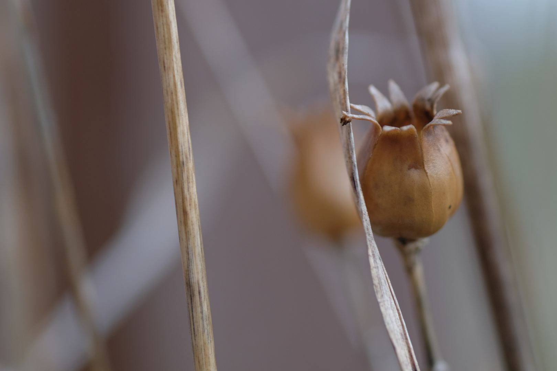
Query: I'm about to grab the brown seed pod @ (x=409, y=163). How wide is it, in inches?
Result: 0.4
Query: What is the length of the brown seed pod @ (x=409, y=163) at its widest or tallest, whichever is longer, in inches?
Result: 0.6
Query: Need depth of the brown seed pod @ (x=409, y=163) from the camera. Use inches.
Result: 2.3
